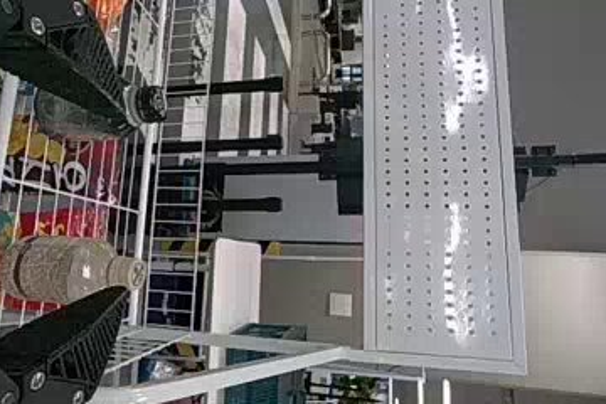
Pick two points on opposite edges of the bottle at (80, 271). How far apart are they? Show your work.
Physical size: about 12.0 cm
Edge pixels: (2, 268), (145, 274)
Size in pixels = sqrt((145 - 2)^2 + (274 - 268)^2) = 143 px
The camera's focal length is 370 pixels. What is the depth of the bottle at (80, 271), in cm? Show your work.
Distance from the camera = focal length * physical size / size in pixels = 370 * 12.0 / 143 = 31.0 cm
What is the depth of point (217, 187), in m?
2.434
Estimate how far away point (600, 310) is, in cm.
177.6
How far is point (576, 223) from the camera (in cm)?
291.1
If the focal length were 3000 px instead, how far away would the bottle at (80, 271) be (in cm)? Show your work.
Distance from the camera = focal length * physical size / size in pixels = 3000 * 12.0 / 143 = 251.7 cm
